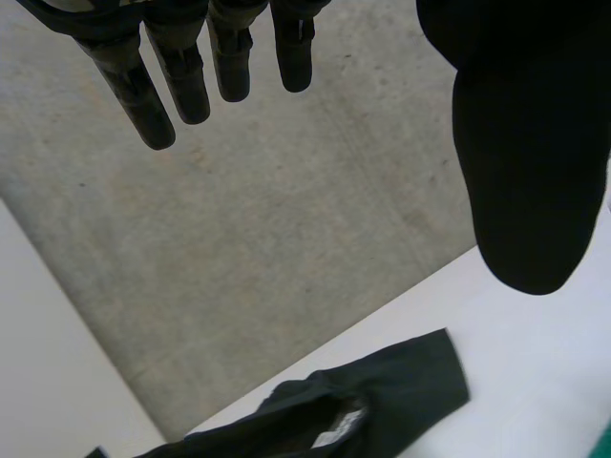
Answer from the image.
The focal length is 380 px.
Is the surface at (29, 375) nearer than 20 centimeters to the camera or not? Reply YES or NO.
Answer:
NO
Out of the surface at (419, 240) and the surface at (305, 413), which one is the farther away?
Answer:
the surface at (419, 240)
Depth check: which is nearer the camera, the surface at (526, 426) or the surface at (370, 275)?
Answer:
the surface at (526, 426)
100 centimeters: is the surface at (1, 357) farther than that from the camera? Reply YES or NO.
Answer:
NO
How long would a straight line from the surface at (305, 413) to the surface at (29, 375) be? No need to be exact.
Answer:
41 centimeters
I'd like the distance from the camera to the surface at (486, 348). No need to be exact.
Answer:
40 centimeters
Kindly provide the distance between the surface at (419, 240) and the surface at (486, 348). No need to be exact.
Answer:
33 centimeters
